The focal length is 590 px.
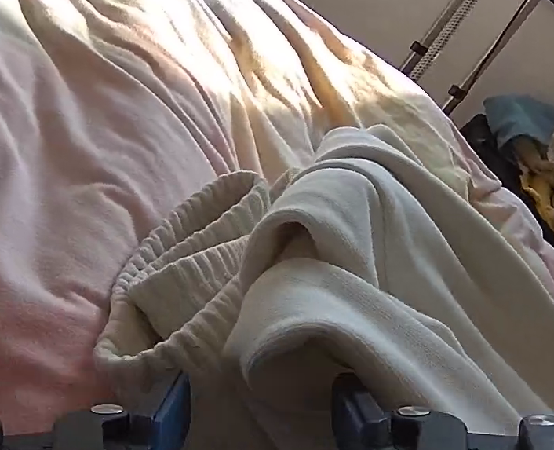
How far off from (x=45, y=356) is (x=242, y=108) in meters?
0.253

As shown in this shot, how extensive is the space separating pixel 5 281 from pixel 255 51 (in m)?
0.316

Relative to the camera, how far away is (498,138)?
1425 millimetres

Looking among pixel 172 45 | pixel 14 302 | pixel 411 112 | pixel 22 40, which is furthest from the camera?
pixel 411 112

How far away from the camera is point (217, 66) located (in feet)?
1.394

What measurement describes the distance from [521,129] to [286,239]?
1.368 metres

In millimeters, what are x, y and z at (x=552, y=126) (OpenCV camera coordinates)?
(722, -261, 1416)

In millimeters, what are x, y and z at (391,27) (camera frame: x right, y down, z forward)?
(346, -590, 1678)

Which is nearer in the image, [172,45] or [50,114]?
[50,114]

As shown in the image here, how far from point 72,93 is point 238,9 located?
23.8 cm

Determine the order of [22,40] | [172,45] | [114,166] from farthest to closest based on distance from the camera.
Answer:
[172,45]
[22,40]
[114,166]

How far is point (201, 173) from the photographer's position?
0.320 m

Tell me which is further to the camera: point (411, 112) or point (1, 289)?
point (411, 112)

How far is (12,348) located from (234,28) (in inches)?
14.01

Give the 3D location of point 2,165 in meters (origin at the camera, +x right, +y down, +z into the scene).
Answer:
(-0.126, -0.028, 0.251)

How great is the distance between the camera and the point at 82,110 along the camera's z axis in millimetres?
303

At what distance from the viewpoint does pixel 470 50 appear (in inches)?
64.05

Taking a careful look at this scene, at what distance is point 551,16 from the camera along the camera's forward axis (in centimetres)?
153.6

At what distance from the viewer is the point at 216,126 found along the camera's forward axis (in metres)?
0.359

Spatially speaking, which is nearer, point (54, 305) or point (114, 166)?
point (54, 305)

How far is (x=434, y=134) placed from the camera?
0.534 metres

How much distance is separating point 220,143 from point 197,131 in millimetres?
18

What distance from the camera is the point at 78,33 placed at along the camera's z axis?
0.361 m
